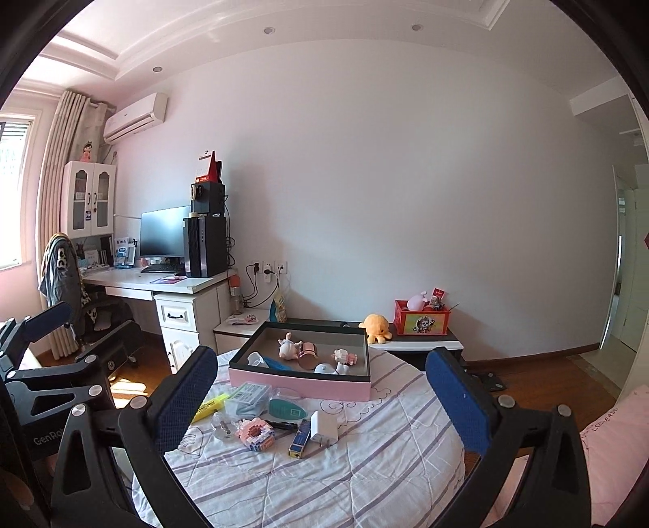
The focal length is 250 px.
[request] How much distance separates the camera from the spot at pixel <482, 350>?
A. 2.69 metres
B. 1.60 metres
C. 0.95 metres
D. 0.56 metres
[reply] B. 1.60 metres
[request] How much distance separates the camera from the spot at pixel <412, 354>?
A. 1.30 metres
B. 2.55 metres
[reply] A. 1.30 metres
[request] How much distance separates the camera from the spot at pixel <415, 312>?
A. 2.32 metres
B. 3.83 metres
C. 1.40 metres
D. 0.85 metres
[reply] C. 1.40 metres
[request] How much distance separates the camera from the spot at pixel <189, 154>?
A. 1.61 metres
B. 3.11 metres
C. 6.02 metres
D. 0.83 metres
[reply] A. 1.61 metres
